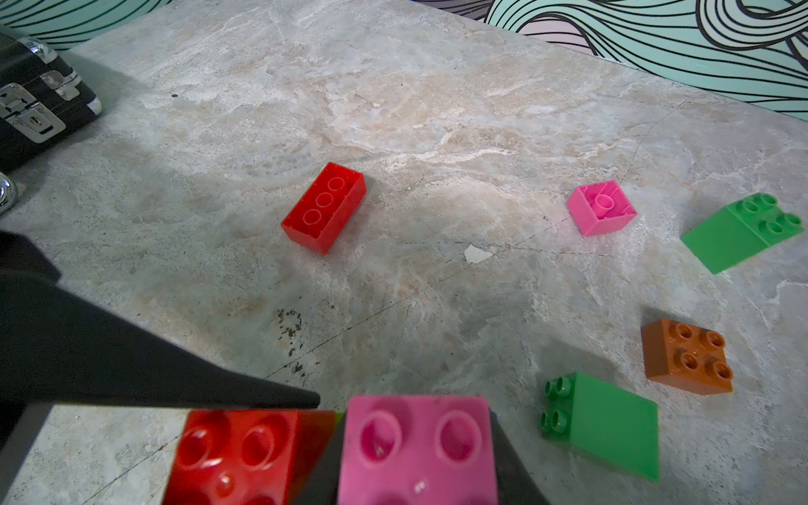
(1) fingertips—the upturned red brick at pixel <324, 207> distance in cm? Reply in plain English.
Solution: Measured from the fingertips, the upturned red brick at pixel <324, 207> is 15.0 cm away.
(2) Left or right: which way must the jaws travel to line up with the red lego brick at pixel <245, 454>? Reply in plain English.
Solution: With the gripper as reference, the red lego brick at pixel <245, 454> sits to the left.
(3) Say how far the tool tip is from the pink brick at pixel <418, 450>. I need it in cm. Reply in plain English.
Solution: Distance from the claw tips to the pink brick at pixel <418, 450> is estimated at 4.2 cm.
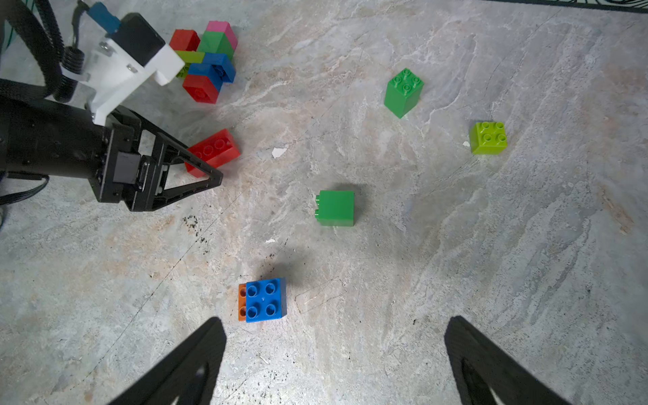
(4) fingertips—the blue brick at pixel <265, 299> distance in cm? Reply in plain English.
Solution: Measured from the fingertips, the blue brick at pixel <265, 299> is 12.8 cm away.
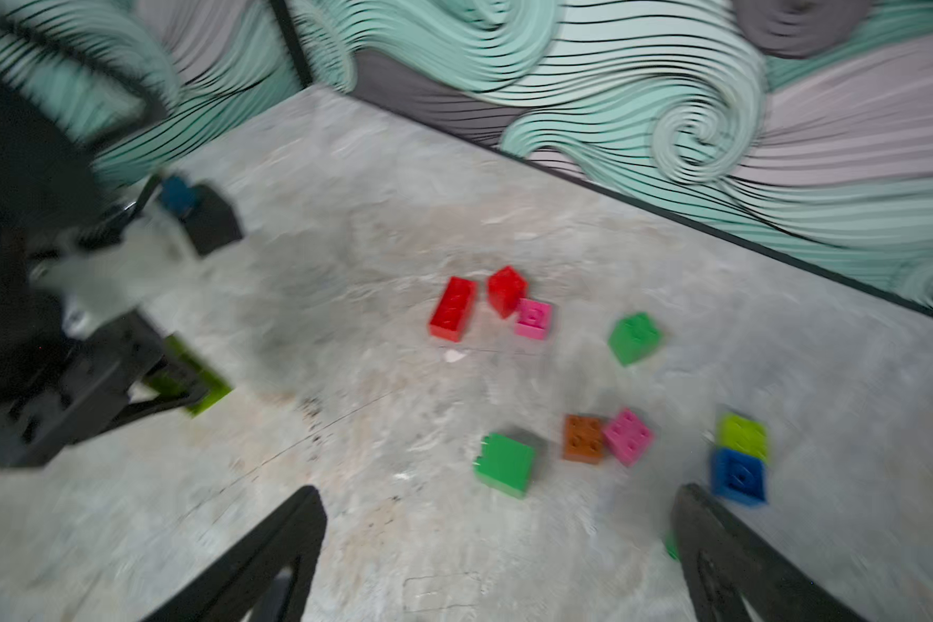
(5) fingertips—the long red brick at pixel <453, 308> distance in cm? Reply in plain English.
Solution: Measured from the fingertips, the long red brick at pixel <453, 308> is 28.5 cm away.
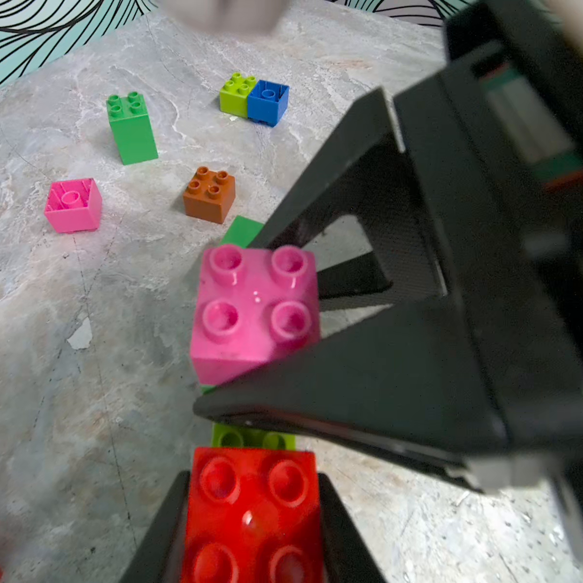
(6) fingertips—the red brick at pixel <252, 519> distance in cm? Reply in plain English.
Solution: Measured from the fingertips, the red brick at pixel <252, 519> is 2.2 cm away.
